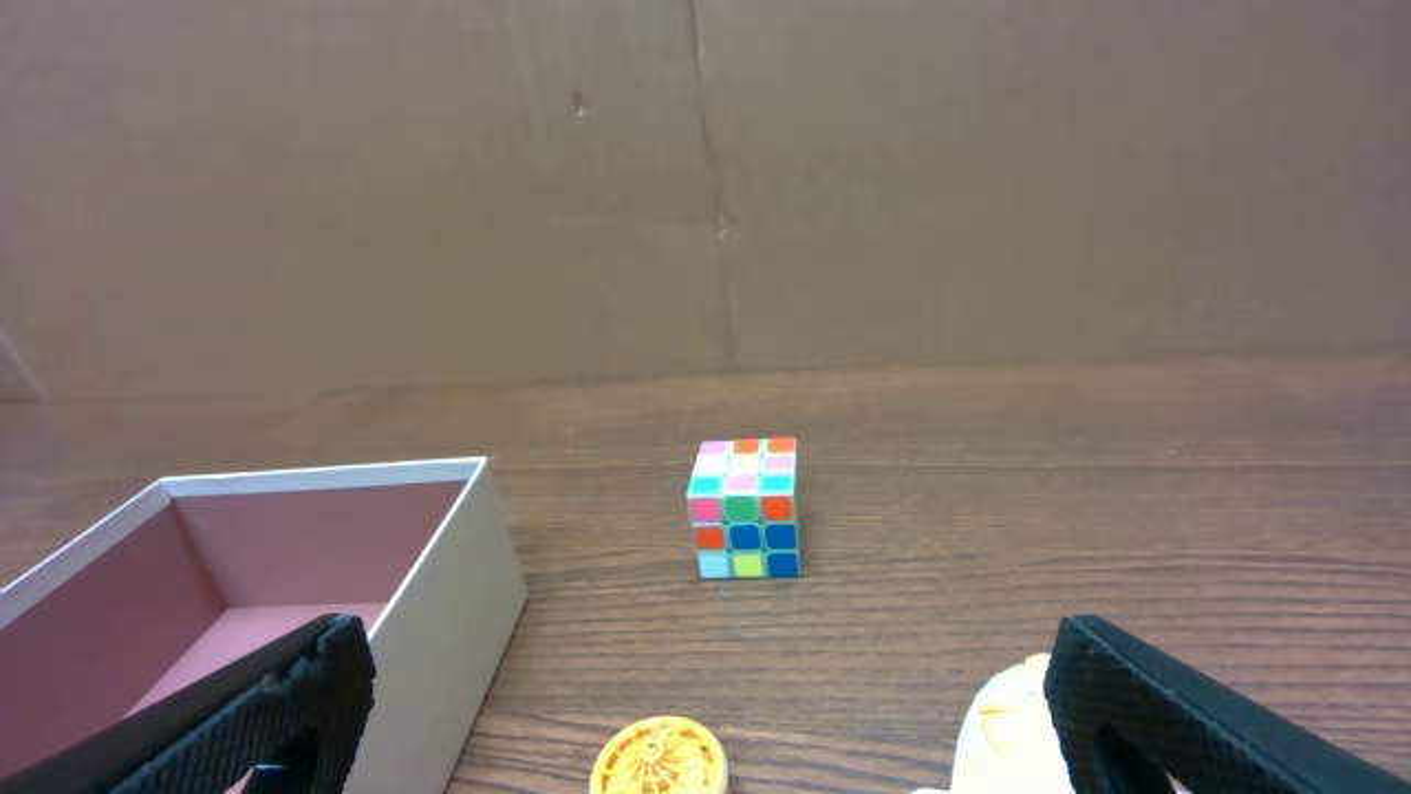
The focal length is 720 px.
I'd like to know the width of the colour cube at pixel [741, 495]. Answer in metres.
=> I'd estimate 0.056 m.
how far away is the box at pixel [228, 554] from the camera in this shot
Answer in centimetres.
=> Looks like 39.9 cm.
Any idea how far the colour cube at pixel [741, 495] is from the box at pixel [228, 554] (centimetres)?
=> About 29.1 cm apart.
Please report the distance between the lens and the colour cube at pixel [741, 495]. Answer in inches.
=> 14.4 in or so.
